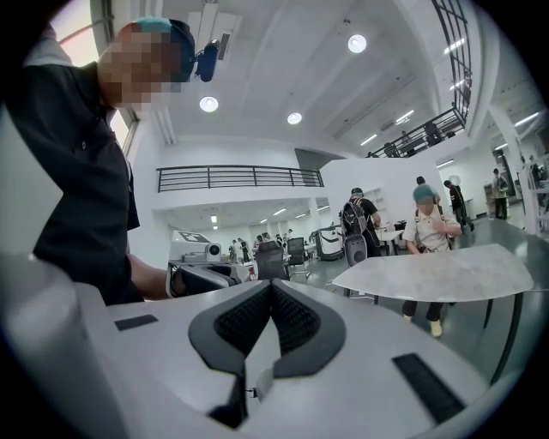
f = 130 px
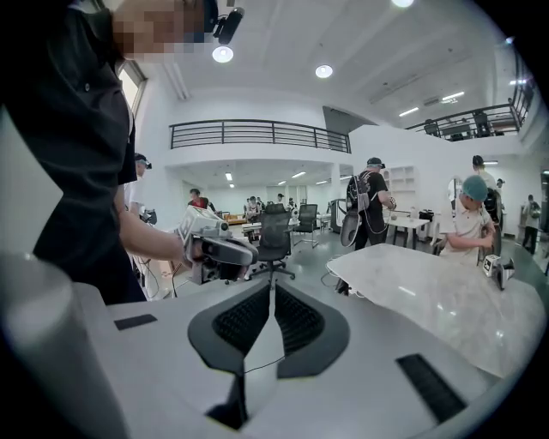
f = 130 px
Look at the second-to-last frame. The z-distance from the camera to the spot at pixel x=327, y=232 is 3.97 m.
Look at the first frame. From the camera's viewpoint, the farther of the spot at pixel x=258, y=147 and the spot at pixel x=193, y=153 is the spot at pixel x=258, y=147.
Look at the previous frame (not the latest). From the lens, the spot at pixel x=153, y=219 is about 2.66 m away.
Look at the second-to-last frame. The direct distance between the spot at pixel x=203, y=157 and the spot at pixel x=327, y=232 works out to 4.54 m.
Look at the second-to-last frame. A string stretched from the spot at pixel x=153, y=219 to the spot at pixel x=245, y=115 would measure 4.06 m.
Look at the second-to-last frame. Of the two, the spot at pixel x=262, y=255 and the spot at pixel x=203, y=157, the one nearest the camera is the spot at pixel x=262, y=255.
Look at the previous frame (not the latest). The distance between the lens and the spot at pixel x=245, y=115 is 3.43 m.
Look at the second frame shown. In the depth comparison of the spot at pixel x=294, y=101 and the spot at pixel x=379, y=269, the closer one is the spot at pixel x=379, y=269.
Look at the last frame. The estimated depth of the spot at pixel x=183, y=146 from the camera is 2.77 m.
